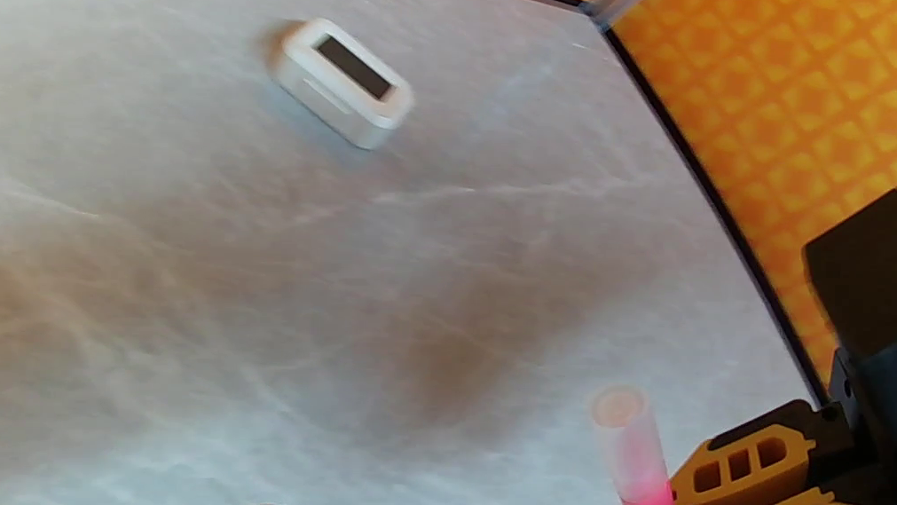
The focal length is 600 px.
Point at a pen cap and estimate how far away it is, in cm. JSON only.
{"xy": [621, 414], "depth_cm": 13.8}
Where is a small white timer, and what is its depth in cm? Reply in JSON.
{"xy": [326, 67], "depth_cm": 32.9}
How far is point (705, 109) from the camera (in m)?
0.763
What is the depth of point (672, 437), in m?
0.423
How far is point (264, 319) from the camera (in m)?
0.257
